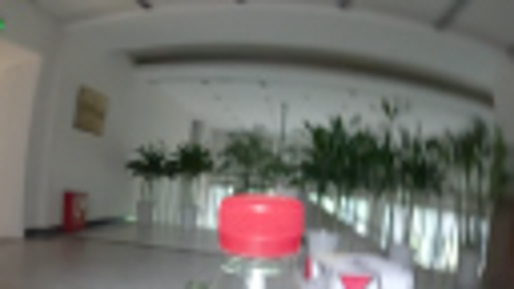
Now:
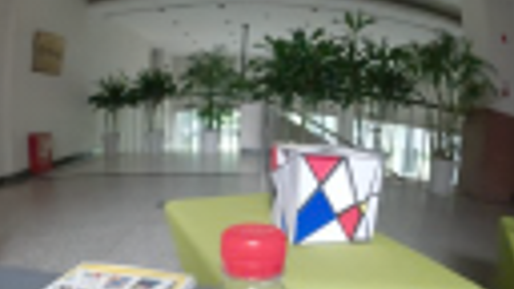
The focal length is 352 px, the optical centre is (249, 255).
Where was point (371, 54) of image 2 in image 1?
[405, 143]
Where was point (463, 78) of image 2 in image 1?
[494, 167]
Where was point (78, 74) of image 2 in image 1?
[118, 137]
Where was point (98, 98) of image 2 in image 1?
[136, 165]
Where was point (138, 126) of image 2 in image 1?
[173, 198]
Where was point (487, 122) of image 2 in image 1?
out of view
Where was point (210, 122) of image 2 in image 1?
hidden
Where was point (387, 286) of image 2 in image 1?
out of view
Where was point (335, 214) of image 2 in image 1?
out of view
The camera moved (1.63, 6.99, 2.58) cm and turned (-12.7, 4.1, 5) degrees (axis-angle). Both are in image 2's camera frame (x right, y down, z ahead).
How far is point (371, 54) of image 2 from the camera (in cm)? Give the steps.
Match in image 1: (405, 143)
Lens distortion: too large to triangulate
Depth ≈ 317.9 cm
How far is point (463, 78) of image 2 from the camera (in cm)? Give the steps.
Match in image 1: (494, 167)
Lens distortion: too large to triangulate
Depth ≈ 298.5 cm
